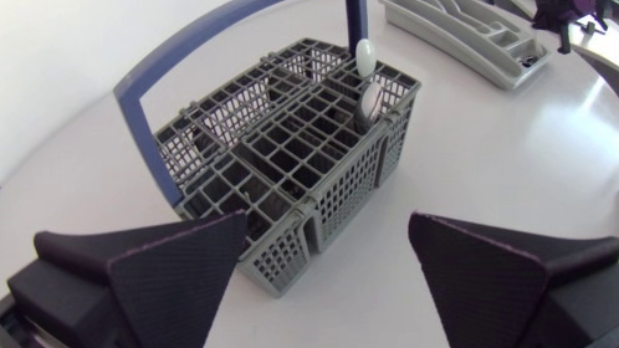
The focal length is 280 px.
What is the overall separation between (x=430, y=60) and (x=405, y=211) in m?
0.325

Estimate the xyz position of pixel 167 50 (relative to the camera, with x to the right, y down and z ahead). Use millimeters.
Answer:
(-73, -60, 120)

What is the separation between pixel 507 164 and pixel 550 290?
0.350 m

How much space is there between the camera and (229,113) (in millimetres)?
229

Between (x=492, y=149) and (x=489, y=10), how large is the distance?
0.484 meters

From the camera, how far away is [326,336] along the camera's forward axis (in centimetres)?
22.3

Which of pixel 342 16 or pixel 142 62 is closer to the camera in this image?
pixel 142 62

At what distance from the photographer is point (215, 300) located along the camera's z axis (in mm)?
83

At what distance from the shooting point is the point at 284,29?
1.855ft

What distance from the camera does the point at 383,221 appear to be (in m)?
0.285

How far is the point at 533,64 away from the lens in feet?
1.350

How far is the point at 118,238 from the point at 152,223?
289mm

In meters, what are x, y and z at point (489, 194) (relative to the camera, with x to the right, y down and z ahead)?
(0.213, 0.029, 0.288)

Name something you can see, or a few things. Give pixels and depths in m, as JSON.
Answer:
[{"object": "utensil", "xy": [367, 65], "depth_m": 0.219}]

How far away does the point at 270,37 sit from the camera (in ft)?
1.775

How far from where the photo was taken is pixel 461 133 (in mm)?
347

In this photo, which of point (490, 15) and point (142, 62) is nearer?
point (142, 62)

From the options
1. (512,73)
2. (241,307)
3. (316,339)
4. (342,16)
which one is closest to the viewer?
(316,339)
